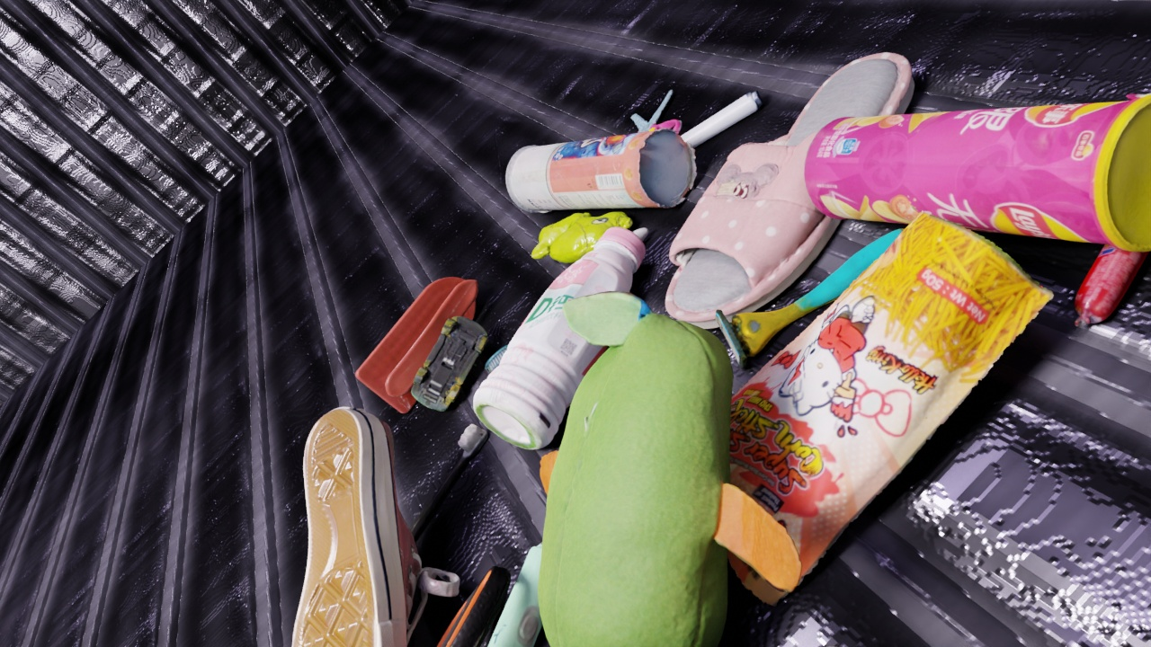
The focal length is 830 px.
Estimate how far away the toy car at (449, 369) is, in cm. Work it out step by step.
Edges: (472, 320), (424, 406)
Real size parallel to the image plane ≈ 9.2 cm
Size in pixels = √((472 − 424)² + (406 − 320)²) = 98 px
Depth = focal length × real size ÷ size in pixels = 830 × 9.2 ÷ 98 = 77.9 cm
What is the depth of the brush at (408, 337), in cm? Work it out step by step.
Edges: (470, 279), (378, 396)
Real size parallel to the image plane ≈ 14.7 cm
Size in pixels = √((470 − 378)² + (396 − 279)²) = 149 px
Depth = focal length × real size ÷ size in pixels = 830 × 14.7 ÷ 149 = 81.9 cm
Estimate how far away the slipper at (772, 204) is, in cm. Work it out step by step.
Edges: (887, 51), (702, 328)
Real size parallel to the image plane ≈ 24.8 cm
Size in pixels = √((887 − 702)² + (328 − 51)²) = 333 px
Depth = focal length × real size ÷ size in pixels = 830 × 24.8 ÷ 333 = 61.8 cm
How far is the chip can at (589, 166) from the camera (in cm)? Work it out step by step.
Edges: (507, 192), (694, 158)
Real size parallel to the image plane ≈ 18.4 cm
Size in pixels = √((694 − 507)² + (192 − 158)²) = 190 px
Depth = focal length × real size ÷ size in pixels = 830 × 18.4 ÷ 190 = 80.4 cm
